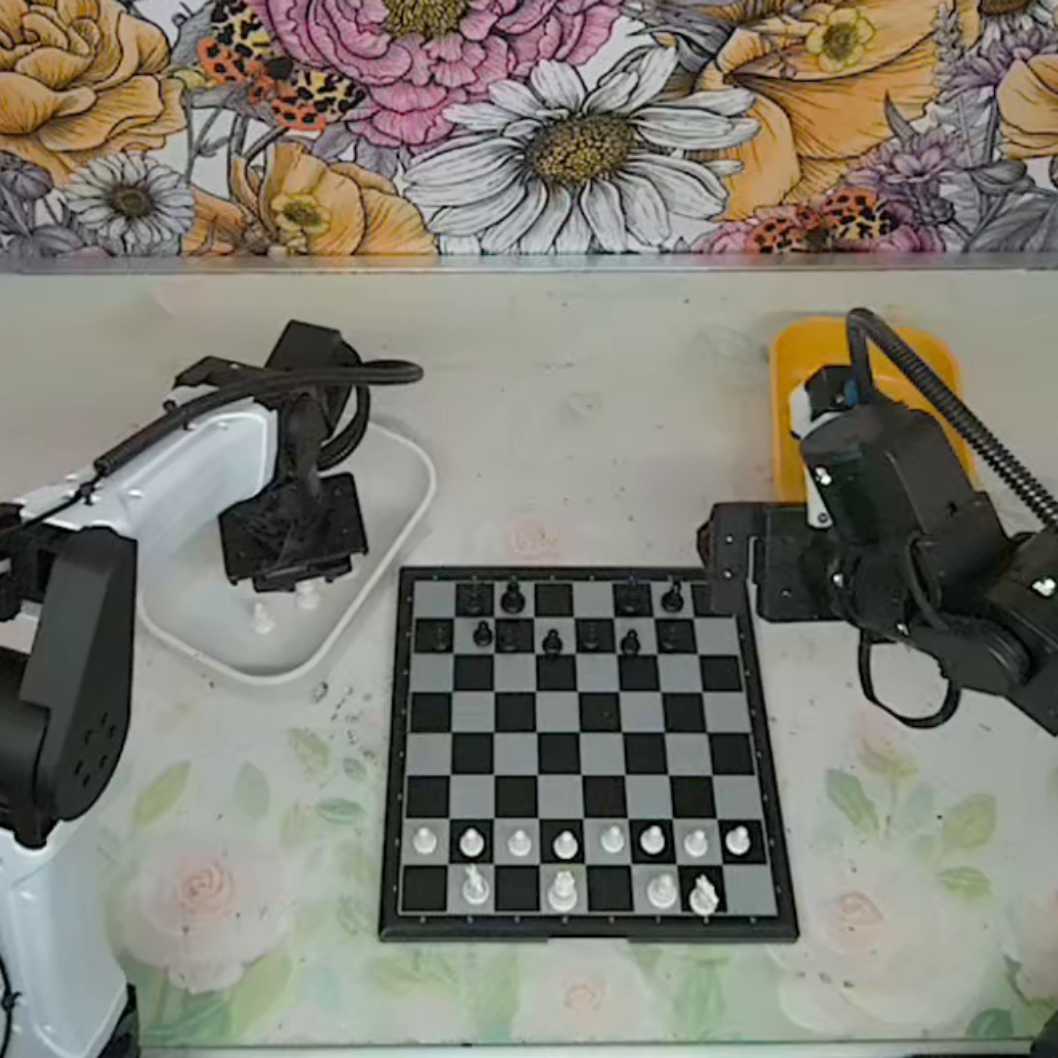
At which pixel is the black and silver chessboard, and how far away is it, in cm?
(607, 769), 89.3 cm
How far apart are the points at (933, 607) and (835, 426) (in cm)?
10.2
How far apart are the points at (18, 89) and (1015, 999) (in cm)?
108.2
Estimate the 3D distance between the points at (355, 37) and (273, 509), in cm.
48.3
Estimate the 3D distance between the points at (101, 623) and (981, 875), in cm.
65.9
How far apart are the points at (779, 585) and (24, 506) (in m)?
0.406
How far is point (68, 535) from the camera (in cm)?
54.5
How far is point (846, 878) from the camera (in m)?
0.854
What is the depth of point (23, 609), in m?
0.567
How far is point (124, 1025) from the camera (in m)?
0.674
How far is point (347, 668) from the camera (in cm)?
95.9
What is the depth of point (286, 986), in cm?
80.6
